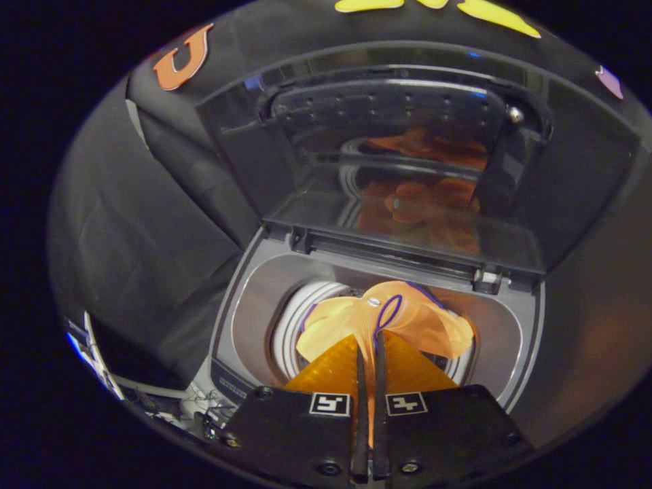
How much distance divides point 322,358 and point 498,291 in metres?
0.191

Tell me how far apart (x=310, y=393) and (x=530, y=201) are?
20.8 centimetres

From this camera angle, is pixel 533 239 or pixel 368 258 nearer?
pixel 533 239

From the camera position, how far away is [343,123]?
0.134 metres

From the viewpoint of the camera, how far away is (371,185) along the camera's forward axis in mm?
179

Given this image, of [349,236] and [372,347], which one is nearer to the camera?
[372,347]

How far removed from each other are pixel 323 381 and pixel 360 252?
0.599ft

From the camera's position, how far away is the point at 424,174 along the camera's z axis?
0.148m

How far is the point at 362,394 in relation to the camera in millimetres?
68

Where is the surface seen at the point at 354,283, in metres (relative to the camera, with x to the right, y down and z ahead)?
(0.035, 0.058, 0.278)

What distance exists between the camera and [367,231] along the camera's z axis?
233mm

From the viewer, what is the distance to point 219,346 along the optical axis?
0.238m

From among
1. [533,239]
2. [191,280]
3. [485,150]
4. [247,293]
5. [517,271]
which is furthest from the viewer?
[191,280]

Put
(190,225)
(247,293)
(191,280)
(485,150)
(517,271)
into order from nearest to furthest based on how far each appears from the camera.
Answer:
(485,150) < (517,271) < (247,293) < (190,225) < (191,280)

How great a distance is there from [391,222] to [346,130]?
0.364ft

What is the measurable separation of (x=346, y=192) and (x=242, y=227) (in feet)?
2.926

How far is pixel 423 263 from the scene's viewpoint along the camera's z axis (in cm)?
21.4

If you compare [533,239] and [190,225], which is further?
[190,225]

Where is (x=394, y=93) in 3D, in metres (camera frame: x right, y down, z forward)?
(0.034, -0.105, 0.095)

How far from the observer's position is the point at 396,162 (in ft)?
0.488

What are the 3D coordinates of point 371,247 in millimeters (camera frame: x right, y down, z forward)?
(49, 4, 238)

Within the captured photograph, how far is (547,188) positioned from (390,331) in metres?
0.179

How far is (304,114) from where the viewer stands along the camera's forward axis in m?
0.135
